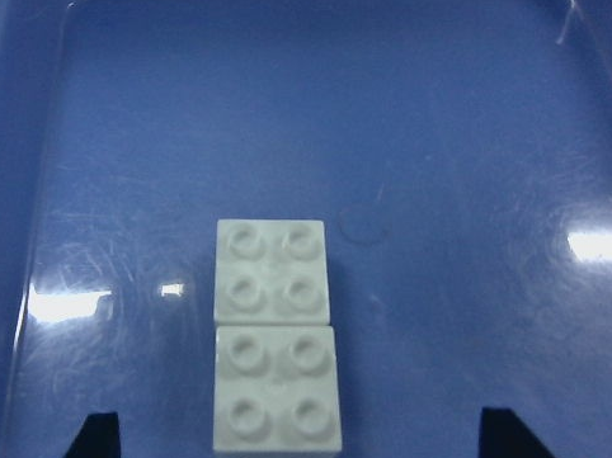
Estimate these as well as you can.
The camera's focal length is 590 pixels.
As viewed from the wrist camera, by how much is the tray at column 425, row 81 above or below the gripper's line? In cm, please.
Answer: 10.3 up
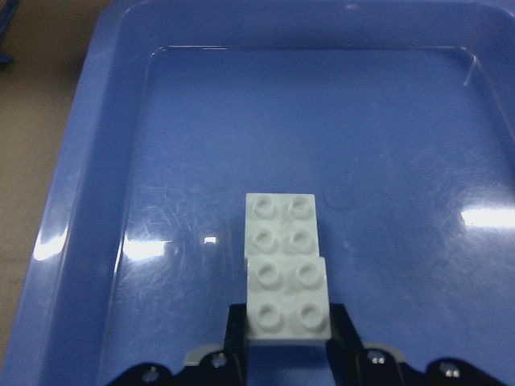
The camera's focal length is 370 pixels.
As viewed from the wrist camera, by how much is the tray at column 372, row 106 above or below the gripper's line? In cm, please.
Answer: 10.5 up
